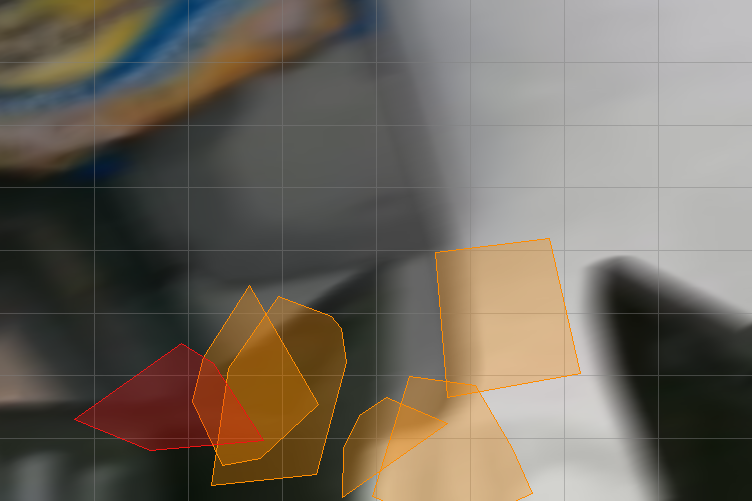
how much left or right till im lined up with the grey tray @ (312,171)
Left: 2.4 inches

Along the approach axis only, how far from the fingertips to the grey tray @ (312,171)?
Approx. 4.5 inches

